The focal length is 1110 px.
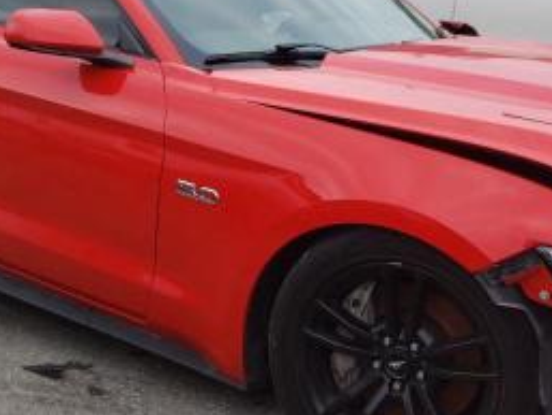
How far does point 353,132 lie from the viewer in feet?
9.39

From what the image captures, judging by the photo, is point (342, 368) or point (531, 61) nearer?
point (342, 368)

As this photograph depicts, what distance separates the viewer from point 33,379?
358 centimetres

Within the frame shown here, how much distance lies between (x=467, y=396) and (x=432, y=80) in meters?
0.93

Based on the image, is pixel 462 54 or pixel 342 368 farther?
pixel 462 54

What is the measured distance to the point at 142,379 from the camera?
11.8 feet

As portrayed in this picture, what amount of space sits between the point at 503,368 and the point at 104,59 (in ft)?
4.83

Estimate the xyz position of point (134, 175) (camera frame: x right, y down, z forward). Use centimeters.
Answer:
(-41, -9, 320)

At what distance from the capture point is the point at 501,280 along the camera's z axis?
2.57 m

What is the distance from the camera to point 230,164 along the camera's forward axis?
301 cm

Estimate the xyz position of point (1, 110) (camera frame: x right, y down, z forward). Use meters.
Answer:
(-0.87, -0.31, 3.50)

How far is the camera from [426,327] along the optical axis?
282 cm

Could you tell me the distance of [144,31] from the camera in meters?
3.30

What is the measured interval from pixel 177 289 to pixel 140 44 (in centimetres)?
74

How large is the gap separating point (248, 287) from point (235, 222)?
0.59 feet

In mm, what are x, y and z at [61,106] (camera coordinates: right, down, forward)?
(-647, -305, 3349)

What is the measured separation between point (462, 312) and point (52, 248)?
1.36m

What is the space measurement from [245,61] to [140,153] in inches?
16.8

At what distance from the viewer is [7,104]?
3481mm

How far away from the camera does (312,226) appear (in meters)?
2.85

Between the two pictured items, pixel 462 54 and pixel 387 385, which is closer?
pixel 387 385
